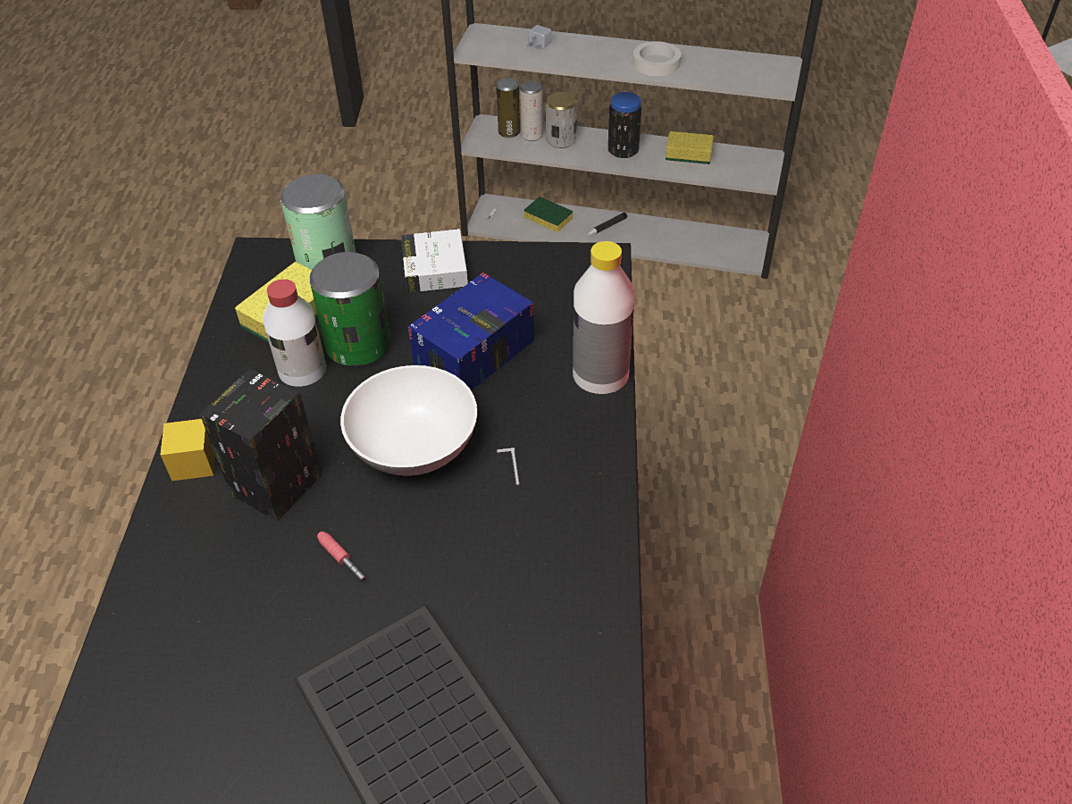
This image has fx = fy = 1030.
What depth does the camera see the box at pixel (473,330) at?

43.6 inches

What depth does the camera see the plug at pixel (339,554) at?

38.4 inches

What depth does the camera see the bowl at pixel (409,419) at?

43.2 inches

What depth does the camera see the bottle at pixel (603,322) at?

41.2 inches

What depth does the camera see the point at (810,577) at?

58.7 inches

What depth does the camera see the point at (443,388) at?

43.0 inches

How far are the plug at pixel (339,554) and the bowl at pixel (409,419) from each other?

7.2 inches

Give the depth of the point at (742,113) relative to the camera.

117.9 inches

